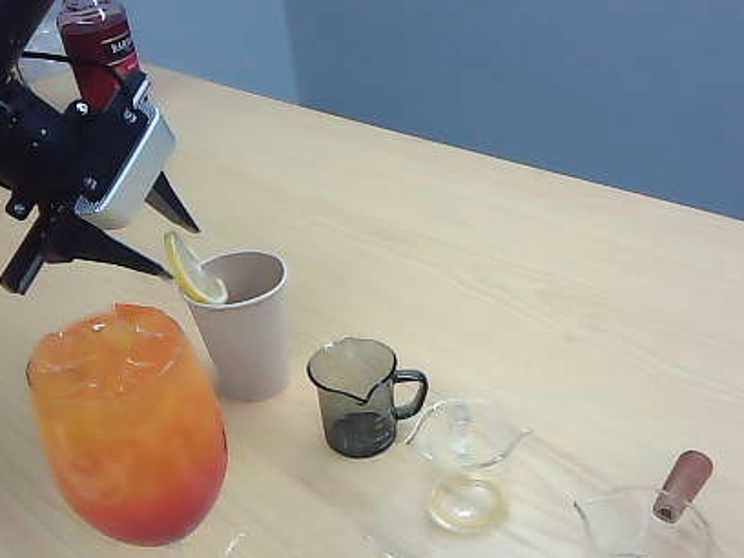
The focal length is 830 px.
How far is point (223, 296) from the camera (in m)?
0.610
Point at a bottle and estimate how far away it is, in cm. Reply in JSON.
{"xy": [90, 20], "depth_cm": 104.2}
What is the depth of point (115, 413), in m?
0.323
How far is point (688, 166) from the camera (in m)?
1.446
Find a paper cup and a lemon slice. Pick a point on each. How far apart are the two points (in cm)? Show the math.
Paper cup: at (245, 329), depth ≈ 59.0 cm
Lemon slice: at (199, 285), depth ≈ 58.6 cm
Difference across the image ≈ 4.4 cm
Depth difference = 59.0 - 58.6 = 0.4 cm
Distance = √(difference across the image² + depth difference²) = √(4.4² + 0.4²) = 4.4 cm
